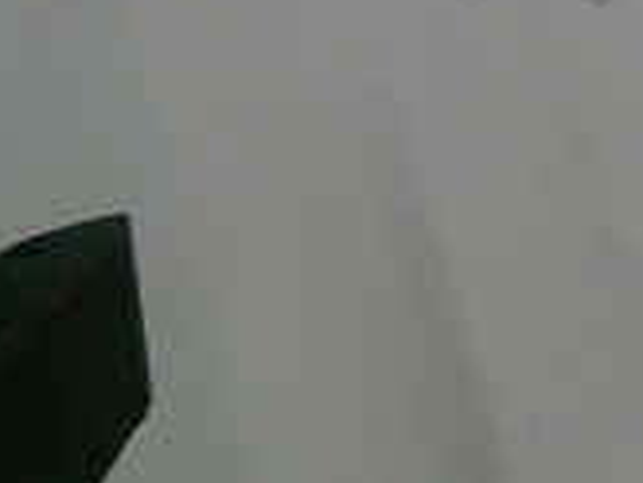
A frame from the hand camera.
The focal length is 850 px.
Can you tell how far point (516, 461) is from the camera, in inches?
9.0 inches
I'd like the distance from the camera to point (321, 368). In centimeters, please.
23.8 centimeters
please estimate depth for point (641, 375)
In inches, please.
9.1 inches
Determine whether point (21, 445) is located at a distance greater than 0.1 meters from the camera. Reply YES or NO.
NO
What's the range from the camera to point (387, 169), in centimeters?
24.6 centimeters
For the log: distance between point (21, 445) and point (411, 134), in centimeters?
18.5 centimeters
